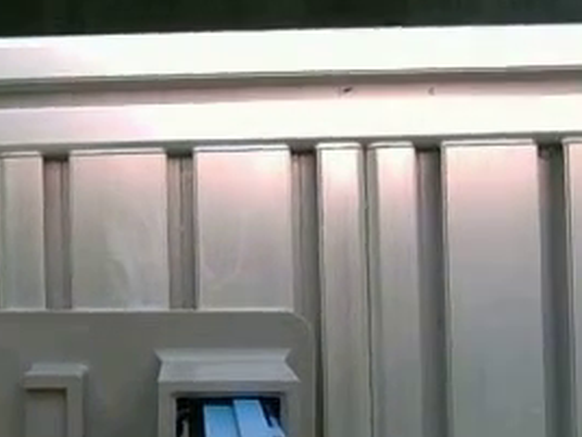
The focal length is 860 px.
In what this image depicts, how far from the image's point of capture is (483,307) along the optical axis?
0.284m

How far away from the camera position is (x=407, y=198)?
282mm

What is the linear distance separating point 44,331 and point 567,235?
0.555 feet

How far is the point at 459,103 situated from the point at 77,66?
0.404ft

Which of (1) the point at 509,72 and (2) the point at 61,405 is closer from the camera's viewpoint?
(2) the point at 61,405

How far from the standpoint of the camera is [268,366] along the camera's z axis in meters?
0.249

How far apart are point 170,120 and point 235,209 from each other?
0.035 metres

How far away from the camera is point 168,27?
1.084 metres

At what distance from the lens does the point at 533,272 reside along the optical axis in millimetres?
286

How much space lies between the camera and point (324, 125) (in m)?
0.279

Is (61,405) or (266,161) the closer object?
(61,405)

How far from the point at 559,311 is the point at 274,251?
0.310 ft

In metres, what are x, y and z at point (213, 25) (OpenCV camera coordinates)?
(-0.099, -0.245, 1.089)

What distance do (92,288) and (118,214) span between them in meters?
0.025

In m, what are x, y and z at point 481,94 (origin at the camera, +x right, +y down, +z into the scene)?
(0.061, -0.040, 0.286)

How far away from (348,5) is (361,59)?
86.3cm

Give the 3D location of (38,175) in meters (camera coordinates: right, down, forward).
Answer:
(-0.080, -0.014, 0.267)

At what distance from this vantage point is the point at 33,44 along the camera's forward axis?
0.267m

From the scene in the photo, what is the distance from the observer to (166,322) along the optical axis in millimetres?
265

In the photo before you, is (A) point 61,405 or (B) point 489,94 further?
(B) point 489,94

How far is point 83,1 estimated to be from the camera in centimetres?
106.8
